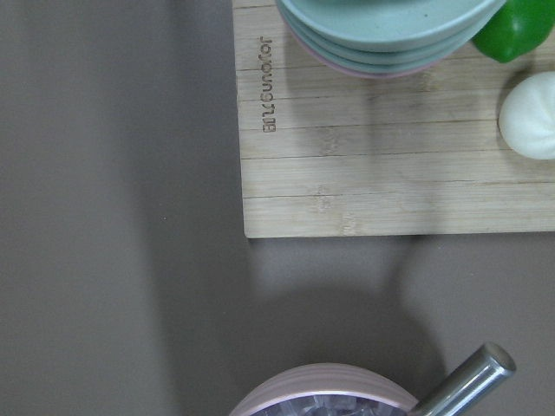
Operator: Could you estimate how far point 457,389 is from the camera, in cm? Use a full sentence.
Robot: Relative to the camera, point 457,389 sits at a depth of 21.8 cm.
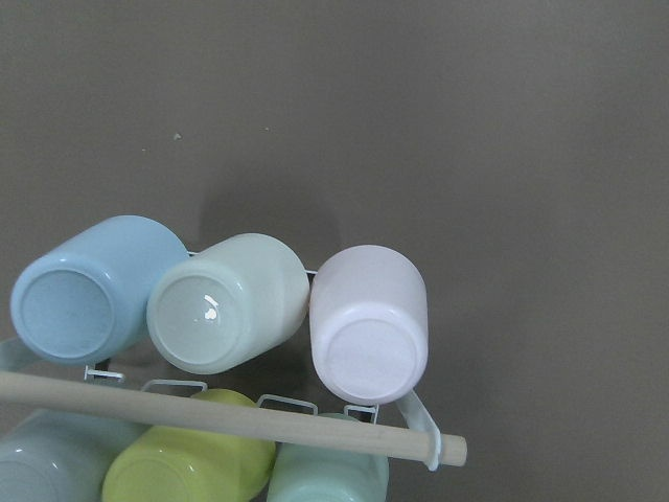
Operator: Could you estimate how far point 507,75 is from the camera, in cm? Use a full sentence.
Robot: Relative to the camera, point 507,75 sits at a depth of 40.6 cm.
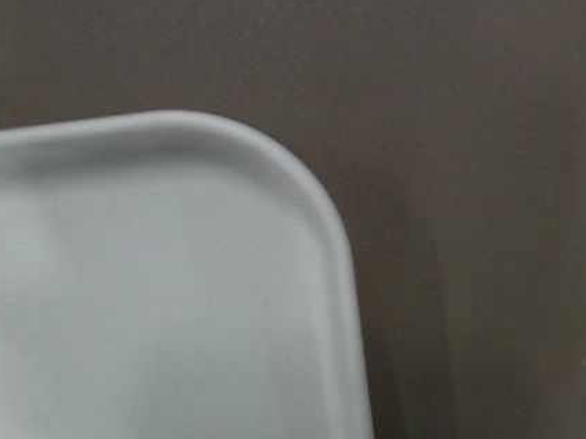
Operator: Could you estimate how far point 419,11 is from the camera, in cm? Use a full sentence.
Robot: Relative to the camera, point 419,11 sits at a depth of 12.8 cm.
